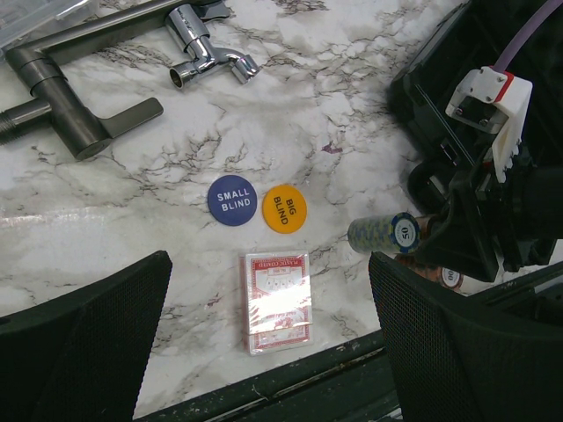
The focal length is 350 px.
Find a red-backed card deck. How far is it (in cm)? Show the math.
Position in the image: (276, 281)
Edge pixels: (274, 252), (279, 349)
Size in the image = √((279 − 274)² + (349 − 252)²) = 97 px
Physical size ≈ 8.8 cm
Depth = focal length × physical size / size in the image = 350 × 8.8 / 97 = 31.8 cm
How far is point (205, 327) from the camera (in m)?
0.30
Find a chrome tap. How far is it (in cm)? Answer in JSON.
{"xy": [188, 30], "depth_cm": 29.7}
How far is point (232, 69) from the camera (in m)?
0.33
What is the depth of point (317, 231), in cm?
36.3
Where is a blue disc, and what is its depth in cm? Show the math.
Position in the image: (231, 197)
Edge pixels: (232, 175), (232, 225)
Size in the image = 225 − 175 = 50 px
Physical size ≈ 4.7 cm
Depth = focal length × physical size / size in the image = 350 × 4.7 / 50 = 32.9 cm
